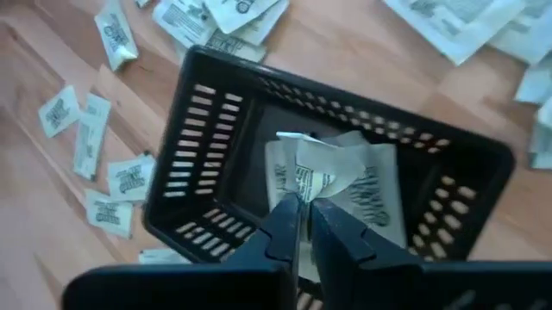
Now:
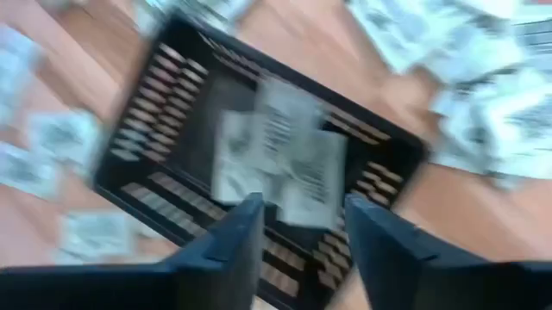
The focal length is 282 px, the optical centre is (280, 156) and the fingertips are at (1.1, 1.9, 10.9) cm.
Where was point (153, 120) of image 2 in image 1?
[196, 157]
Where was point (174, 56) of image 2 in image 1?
[207, 91]
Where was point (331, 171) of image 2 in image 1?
[388, 190]
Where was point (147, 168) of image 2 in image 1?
[197, 203]
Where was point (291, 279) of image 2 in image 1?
out of view
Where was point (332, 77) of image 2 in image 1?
[377, 82]
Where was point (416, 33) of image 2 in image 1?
[476, 9]
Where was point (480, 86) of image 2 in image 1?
out of view
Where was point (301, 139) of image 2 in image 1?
[349, 157]
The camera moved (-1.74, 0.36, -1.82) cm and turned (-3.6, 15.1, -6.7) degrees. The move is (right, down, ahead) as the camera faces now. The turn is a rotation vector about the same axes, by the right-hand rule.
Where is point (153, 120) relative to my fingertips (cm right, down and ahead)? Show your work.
Same point in image 1: (196, 157)
Lens distortion: small
Without the rotation = (196, 157) rotated by (3.6, -15.1, 6.7) degrees = (107, 122)
Disparity in x = 107 − 153 = -46 px
Pixels from centre = 107 − 280 = -173 px
Depth = (focal length × move right − pixels from centre × move ahead) ÷ disparity = (282 × (-1.74) − (-173) × (-1.82)) ÷ (-46) = (-490.68 − 314.86) ÷ (-46) = -805.54 ÷ (-46) = 17.5 cm
Right of the camera = (x − centre x) × depth ÷ focal length = (153 − 280) × 17.5 ÷ 282 = -7.9 cm
Down from the camera = (y − centre y) × depth ÷ focal length = (120 − 156) × 17.5 ÷ 282 = -2.2 cm
From the fingertips = (right, down, depth) − fingertips = (-7.9, -2.2, 17.5) − (1.1, 1.9, 10.9) = (-9.0, -4.1, 6.6) cm
Between the fingers? no
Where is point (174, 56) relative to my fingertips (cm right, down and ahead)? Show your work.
Same point in image 1: (207, 91)
Lens distortion: small
Without the rotation = (207, 91) rotated by (3.6, -15.1, 6.7) degrees = (128, 50)
Disparity in x = 128 − 174 = -46 px
Pixels from centre = 128 − 280 = -152 px
Depth = (focal length × move right − pixels from centre × move ahead) ÷ disparity = (282 × (-1.74) − (-152) × (-1.82)) ÷ (-46) = (-490.68 − 276.64) ÷ (-46) = -767.32 ÷ (-46) = 16.7 cm
Right of the camera = (x − centre x) × depth ÷ focal length = (174 − 280) × 16.7 ÷ 282 = -6.3 cm
Down from the camera = (y − centre y) × depth ÷ focal length = (56 − 156) × 16.7 ÷ 282 = -5.9 cm
From the fingertips = (right, down, depth) − fingertips = (-6.3, -5.9, 16.7) − (1.1, 1.9, 10.9) = (-7.4, -7.8, 5.8) cm
Between the fingers? no
